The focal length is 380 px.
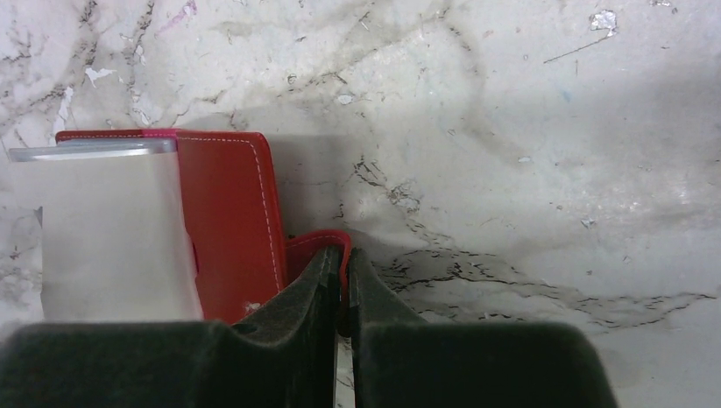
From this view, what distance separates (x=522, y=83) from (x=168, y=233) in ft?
0.510

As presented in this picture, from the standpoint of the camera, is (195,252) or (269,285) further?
(195,252)

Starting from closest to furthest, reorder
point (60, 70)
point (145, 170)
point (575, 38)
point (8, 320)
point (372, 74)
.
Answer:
point (575, 38)
point (372, 74)
point (145, 170)
point (60, 70)
point (8, 320)

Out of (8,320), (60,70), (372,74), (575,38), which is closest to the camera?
(575,38)

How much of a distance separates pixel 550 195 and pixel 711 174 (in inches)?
1.64

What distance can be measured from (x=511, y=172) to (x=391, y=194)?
4.3cm

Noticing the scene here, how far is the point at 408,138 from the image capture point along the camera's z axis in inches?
5.36

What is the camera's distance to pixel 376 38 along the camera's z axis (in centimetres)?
13.1

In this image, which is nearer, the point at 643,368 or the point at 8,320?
the point at 643,368

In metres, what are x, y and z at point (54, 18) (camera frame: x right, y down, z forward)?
(-0.148, -0.090, 0.183)

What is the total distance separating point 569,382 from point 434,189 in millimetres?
109

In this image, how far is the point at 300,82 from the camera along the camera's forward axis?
145 millimetres

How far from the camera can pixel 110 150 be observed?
0.160 m

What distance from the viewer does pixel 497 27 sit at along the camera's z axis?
0.385 feet

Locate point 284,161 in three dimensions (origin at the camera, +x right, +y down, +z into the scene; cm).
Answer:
(-3.1, -1.7, 15.7)

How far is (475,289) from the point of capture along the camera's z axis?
0.462 feet

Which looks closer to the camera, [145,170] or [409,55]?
[409,55]

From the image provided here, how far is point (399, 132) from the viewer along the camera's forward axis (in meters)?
0.136

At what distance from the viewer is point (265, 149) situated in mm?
138

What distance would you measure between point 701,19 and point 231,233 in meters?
0.164

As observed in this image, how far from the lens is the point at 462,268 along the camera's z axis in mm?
141

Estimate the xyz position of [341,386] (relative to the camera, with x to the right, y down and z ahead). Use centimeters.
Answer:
(-0.9, 8.6, 17.6)
